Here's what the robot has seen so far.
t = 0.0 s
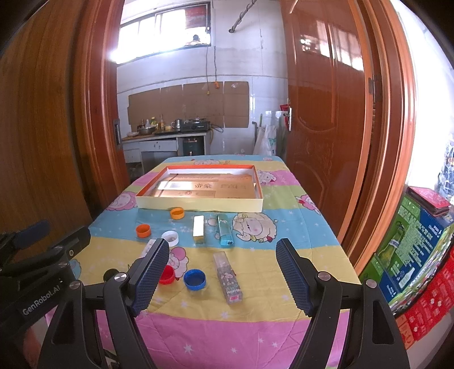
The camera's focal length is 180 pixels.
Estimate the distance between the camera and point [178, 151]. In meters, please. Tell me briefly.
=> The camera sees point [178, 151] at a depth of 1.979 meters.
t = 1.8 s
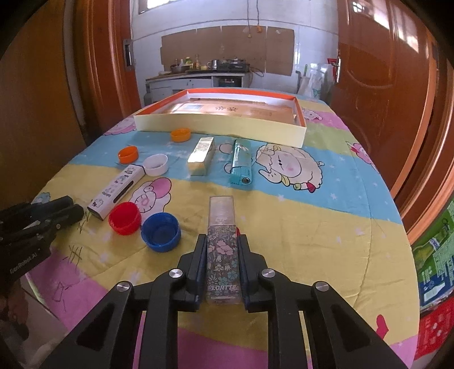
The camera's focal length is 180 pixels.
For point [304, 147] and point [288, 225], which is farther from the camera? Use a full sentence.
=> In this photo, of point [304, 147] and point [288, 225], the more distant one is point [304, 147].
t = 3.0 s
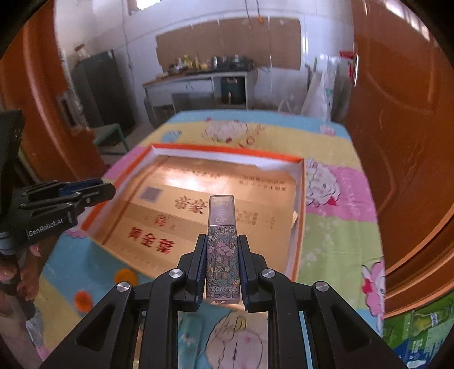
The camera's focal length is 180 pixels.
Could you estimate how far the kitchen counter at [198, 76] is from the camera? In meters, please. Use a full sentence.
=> The estimated depth of the kitchen counter at [198, 76] from the camera is 1.378 meters.
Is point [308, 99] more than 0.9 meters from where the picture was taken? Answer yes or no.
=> Yes.
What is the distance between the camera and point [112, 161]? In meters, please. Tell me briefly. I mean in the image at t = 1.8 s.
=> The image puts point [112, 161] at a depth of 0.219 meters.
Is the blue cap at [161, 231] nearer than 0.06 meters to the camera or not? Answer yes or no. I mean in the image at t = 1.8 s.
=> No.
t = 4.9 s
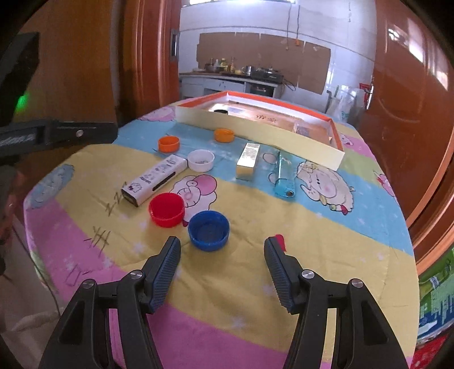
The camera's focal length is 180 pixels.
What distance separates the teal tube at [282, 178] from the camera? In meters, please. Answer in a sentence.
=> The camera's distance to the teal tube at [282, 178] comes out to 0.181 meters.
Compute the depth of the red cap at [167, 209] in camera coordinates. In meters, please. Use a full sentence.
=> The distance from the camera to the red cap at [167, 209] is 0.148 meters.
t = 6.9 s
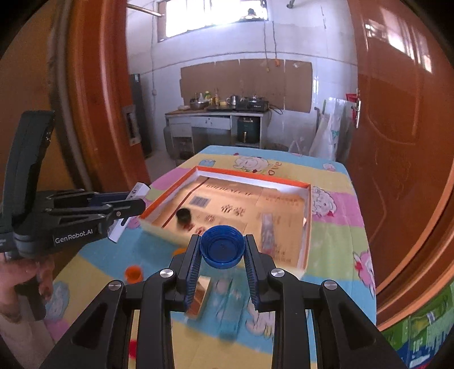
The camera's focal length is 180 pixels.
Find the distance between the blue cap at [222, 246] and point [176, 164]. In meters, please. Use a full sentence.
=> The Euclidean distance from the blue cap at [222, 246] to point [176, 164] measures 2.378 meters.
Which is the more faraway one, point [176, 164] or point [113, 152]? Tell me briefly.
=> For point [176, 164] versus point [113, 152], the deeper object is point [176, 164].
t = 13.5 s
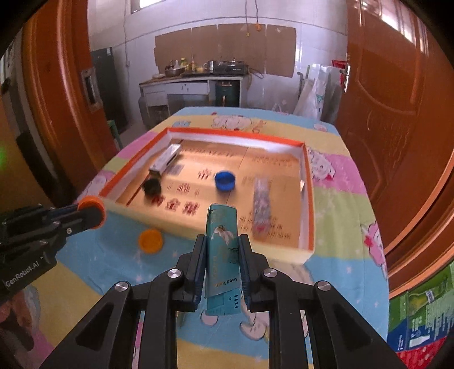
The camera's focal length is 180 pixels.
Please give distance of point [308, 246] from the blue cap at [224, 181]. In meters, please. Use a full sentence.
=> The direct distance between point [308, 246] and the blue cap at [224, 181] works out to 0.147 meters.
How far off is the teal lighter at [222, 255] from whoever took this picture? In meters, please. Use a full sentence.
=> From the viewpoint of this photo, the teal lighter at [222, 255] is 0.109 meters away.
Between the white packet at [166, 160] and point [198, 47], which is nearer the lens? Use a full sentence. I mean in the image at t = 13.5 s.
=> Comparing how far point [198, 47] and the white packet at [166, 160] are from the camera, the nearer is the white packet at [166, 160].
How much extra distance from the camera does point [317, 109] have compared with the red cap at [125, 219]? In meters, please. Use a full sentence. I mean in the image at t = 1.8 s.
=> Seen from the camera, point [317, 109] lies further off than the red cap at [125, 219] by about 0.276 meters.
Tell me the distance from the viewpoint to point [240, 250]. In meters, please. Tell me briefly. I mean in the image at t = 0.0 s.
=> Point [240, 250] is at a depth of 0.276 meters.
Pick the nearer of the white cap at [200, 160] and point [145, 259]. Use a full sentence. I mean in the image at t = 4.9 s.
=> Of the white cap at [200, 160] and point [145, 259], nearest the camera position is point [145, 259].
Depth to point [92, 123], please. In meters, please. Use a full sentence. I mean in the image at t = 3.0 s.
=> Seen from the camera, point [92, 123] lies at a depth of 1.901 meters.
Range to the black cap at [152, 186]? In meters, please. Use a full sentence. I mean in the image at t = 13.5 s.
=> The black cap at [152, 186] has a depth from the camera of 0.255 meters.
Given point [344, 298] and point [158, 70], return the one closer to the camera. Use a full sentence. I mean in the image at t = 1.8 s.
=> Of point [158, 70] and point [344, 298], the one nearer the lens is point [344, 298].
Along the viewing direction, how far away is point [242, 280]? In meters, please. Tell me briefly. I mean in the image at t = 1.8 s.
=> Along the camera's viewing axis, point [242, 280] is 0.079 meters out.
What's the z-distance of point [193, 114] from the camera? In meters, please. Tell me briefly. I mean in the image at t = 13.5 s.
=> Looking through the camera, point [193, 114] is about 0.513 meters away.
